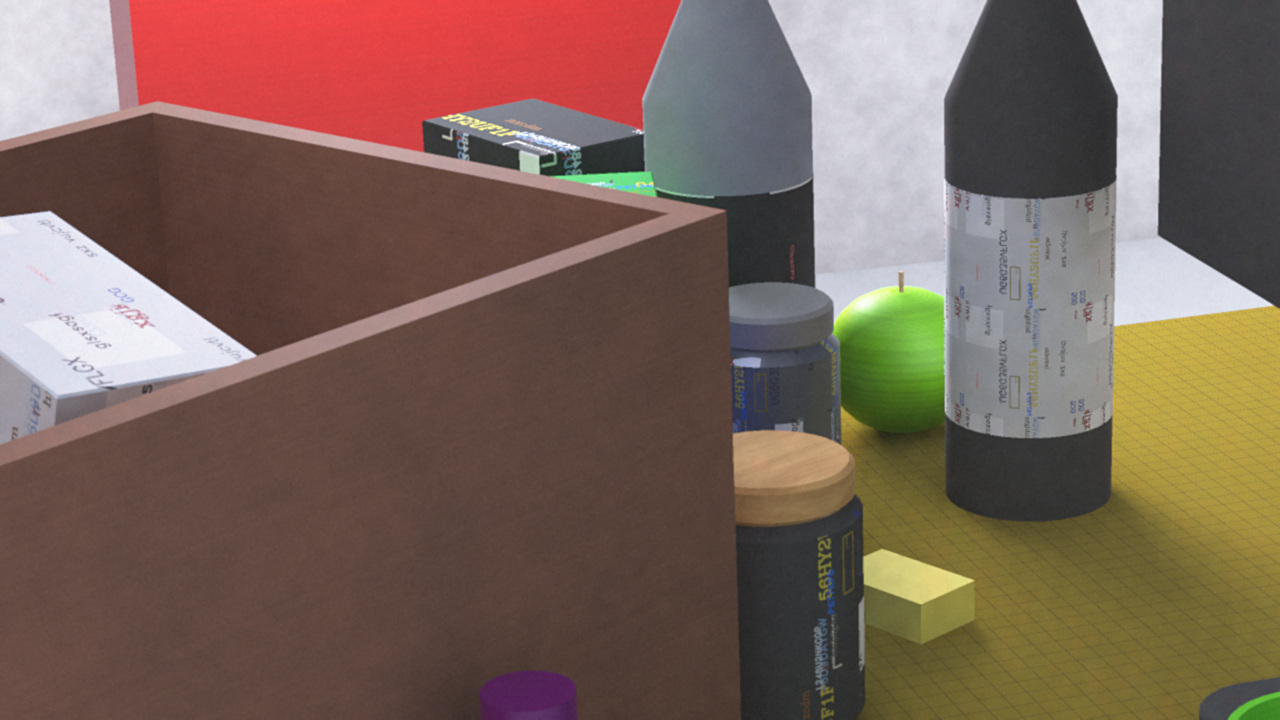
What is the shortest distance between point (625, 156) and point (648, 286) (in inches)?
15.13

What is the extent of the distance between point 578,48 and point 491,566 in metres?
1.698

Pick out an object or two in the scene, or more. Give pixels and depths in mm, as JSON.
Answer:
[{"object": "block", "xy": [914, 597], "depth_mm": 1149}]

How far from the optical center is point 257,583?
825mm

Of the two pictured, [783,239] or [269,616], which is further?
[783,239]

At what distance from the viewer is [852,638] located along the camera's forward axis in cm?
106.0

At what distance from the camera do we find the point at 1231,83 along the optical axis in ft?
3.776

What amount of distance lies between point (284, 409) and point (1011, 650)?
419 millimetres

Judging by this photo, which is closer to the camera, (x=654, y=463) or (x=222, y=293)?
(x=654, y=463)

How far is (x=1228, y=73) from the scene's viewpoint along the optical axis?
1.152 meters

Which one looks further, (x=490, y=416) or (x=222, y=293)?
(x=222, y=293)

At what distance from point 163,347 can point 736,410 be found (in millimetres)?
397

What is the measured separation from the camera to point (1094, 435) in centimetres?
126.7

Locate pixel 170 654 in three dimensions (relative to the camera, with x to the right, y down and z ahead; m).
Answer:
(-0.134, 0.084, 0.805)

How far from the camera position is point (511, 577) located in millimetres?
910

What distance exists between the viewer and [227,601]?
81.8 cm

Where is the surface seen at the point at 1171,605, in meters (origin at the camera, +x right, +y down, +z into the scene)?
(0.221, 0.102, 1.175)

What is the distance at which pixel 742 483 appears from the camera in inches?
40.72
